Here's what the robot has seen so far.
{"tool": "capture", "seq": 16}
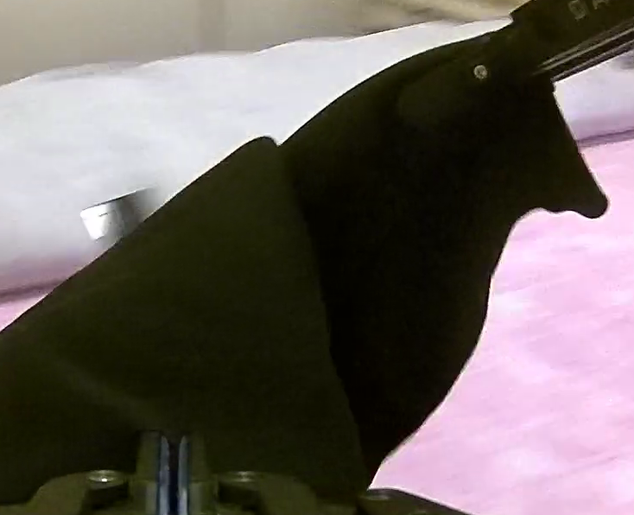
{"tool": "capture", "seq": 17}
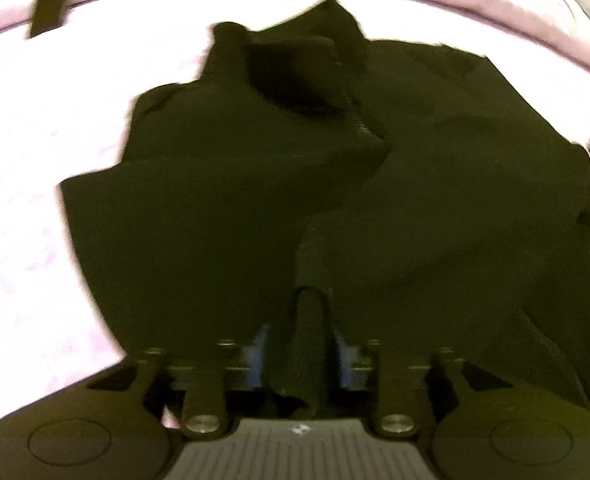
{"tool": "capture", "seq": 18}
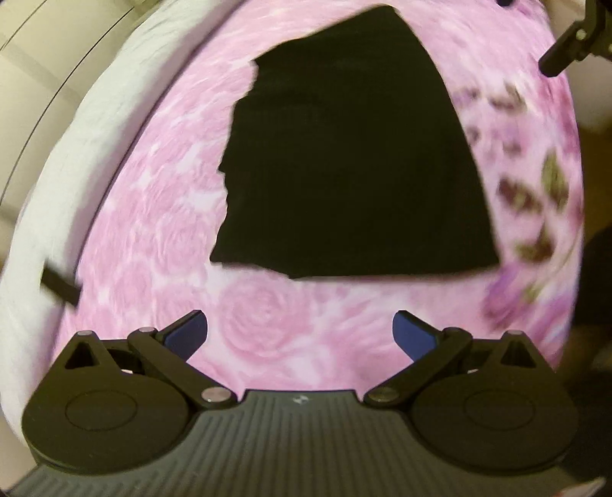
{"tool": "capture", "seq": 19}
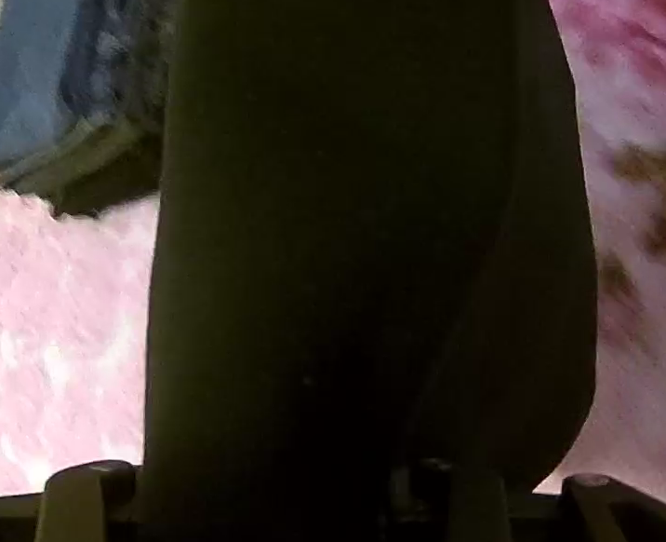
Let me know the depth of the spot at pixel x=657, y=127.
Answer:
I'd estimate 33.9 cm.
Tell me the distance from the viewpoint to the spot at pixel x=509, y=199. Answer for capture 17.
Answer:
I'd estimate 19.2 cm.
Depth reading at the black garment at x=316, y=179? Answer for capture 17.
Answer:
The black garment at x=316, y=179 sits about 18.6 cm away.
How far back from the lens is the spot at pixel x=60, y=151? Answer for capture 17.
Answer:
Around 19.3 cm.
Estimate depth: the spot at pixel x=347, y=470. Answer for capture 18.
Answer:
Maybe 4.3 cm.
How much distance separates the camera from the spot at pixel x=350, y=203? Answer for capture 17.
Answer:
It's roughly 18.4 cm from the lens.
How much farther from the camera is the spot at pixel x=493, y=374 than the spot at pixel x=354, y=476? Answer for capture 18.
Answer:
2.3 cm more distance.
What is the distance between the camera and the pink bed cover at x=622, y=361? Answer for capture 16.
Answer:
Depth: 73.2 cm.
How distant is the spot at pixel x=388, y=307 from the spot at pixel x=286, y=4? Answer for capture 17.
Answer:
Straight line: 37.8 cm.
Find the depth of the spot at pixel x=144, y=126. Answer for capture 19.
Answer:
The spot at pixel x=144, y=126 sits about 55.2 cm away.
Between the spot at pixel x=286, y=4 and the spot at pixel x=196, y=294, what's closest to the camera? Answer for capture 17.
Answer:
Closer: the spot at pixel x=196, y=294
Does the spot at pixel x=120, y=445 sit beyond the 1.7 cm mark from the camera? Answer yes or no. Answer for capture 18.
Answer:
yes
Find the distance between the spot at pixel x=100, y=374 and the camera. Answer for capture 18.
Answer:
Around 6.3 cm.
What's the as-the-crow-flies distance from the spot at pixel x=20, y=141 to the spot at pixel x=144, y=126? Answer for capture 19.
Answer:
Looks like 12.9 cm.
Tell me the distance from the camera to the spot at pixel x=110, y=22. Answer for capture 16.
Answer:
I'd say 204.0 cm.
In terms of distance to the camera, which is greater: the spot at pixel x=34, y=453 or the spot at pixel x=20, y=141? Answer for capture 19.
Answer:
The spot at pixel x=34, y=453 is deeper.
